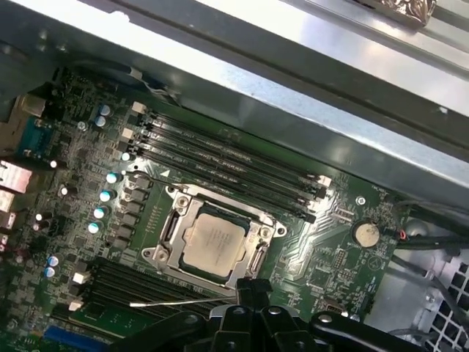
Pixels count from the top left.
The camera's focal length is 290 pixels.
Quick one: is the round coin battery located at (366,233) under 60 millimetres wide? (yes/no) Yes.
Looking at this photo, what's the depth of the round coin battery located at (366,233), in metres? 0.236 metres from the camera.
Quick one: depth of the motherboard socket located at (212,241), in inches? The camera is 9.0 inches from the motherboard socket located at (212,241).
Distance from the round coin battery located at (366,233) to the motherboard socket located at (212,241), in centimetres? My estimate is 12.6 centimetres.
